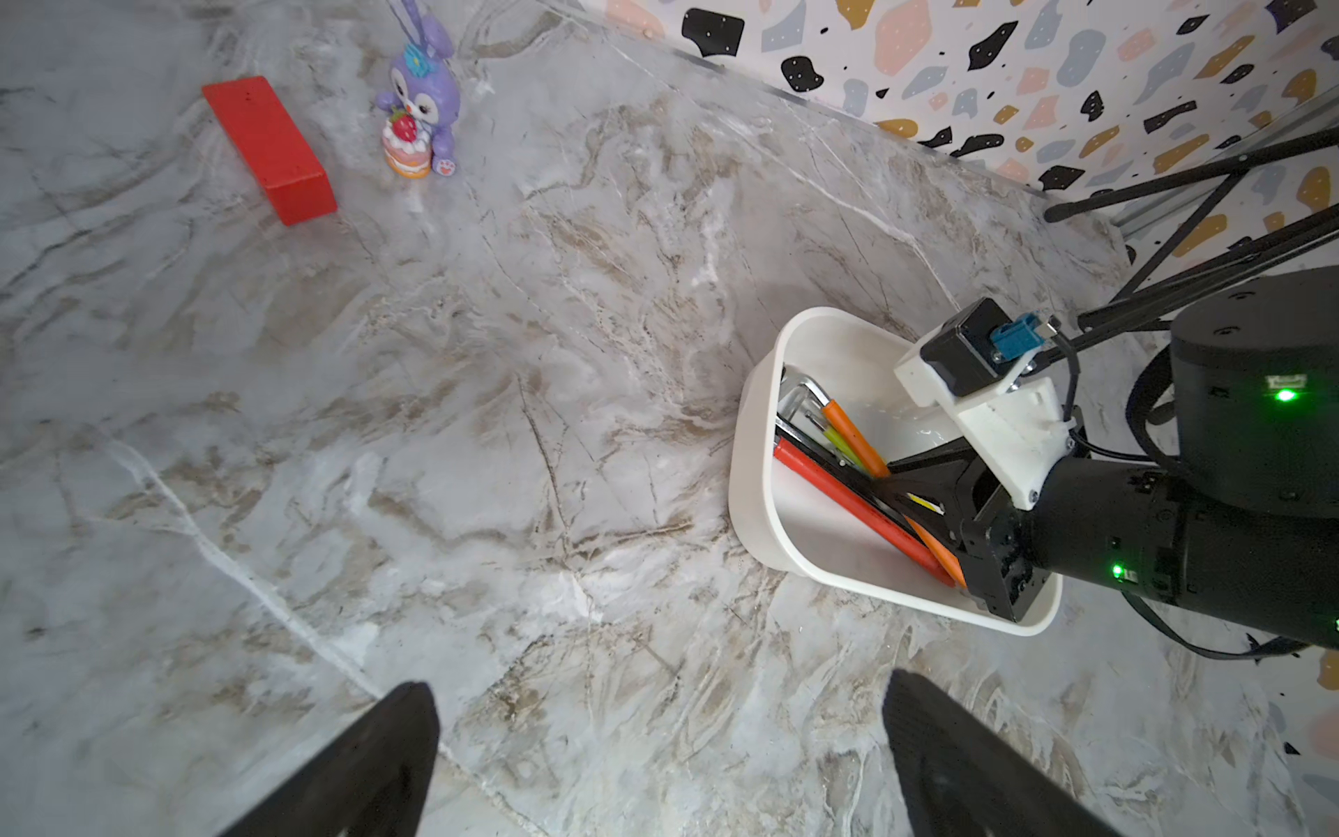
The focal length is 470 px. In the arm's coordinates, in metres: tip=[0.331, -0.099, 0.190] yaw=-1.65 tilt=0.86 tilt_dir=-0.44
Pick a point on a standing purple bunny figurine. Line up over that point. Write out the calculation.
Standing purple bunny figurine: at (420, 109)
Where the gripper would land: (537, 640)
Offset right in the picture ≈ -0.089 m
Offset up in the picture ≈ 0.260 m
Picture right, in the arm's axes = (cos(yaw), sin(yaw)) = (cos(-1.65), sin(-1.65)) = (-0.079, -0.997)
Picture up, in the arm's axes = (-sin(yaw), cos(yaw)) = (0.997, -0.079)
Move = offset right × picture right + offset up × picture up = -0.089 × (-0.079, -0.997) + 0.260 × (0.997, -0.079) = (0.266, 0.068) m
Target = tip + move = (0.331, -0.099) + (0.266, 0.068) = (0.597, -0.031) m
Distance to move = √(0.266² + 0.068²) = 0.275 m
Lined up already (within 0.02 m)? 0.275 ≥ 0.02, so no
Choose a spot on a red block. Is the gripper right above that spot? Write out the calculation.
Red block: at (269, 152)
Where the gripper would land: (537, 640)
Offset right in the picture ≈ -0.151 m
Offset up in the picture ≈ 0.218 m
Picture right, in the arm's axes = (cos(yaw), sin(yaw)) = (cos(-1.65), sin(-1.65)) = (-0.079, -0.997)
Picture up, in the arm's axes = (-sin(yaw), cos(yaw)) = (0.997, -0.079)
Move = offset right × picture right + offset up × picture up = -0.151 × (-0.079, -0.997) + 0.218 × (0.997, -0.079) = (0.229, 0.133) m
Target = tip + move = (0.331, -0.099) + (0.229, 0.133) = (0.560, 0.034) m
Distance to move = √(0.229² + 0.133²) = 0.265 m
Lined up (within 0.02 m)? 0.265 ≥ 0.02, so no
